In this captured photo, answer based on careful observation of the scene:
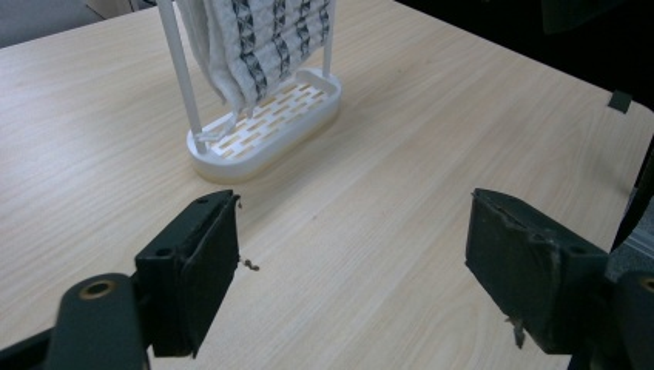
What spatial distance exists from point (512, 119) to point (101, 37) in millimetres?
495

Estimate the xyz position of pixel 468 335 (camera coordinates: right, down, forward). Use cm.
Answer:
(9.1, 9.7, 21.6)

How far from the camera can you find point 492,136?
0.346 meters

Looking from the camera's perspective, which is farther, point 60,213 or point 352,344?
point 60,213

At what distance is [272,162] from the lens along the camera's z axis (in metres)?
0.292

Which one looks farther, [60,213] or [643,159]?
[643,159]

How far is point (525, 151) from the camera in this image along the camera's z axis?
0.335 m

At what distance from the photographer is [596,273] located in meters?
0.062

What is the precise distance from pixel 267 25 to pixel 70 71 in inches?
11.18

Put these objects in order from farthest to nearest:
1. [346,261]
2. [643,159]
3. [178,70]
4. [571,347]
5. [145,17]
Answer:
[145,17] > [643,159] > [346,261] > [178,70] > [571,347]

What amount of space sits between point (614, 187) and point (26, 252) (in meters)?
0.485

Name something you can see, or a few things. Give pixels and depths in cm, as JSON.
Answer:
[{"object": "small white rack", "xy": [266, 122], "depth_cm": 31.3}]

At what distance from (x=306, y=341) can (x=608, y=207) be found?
0.290 m

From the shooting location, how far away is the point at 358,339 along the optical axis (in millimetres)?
208

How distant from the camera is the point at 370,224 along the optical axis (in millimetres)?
264

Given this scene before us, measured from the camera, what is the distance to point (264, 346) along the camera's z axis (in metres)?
0.201

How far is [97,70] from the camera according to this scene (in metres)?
0.364

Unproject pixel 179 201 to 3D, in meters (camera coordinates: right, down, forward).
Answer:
(-0.116, 0.013, 0.262)
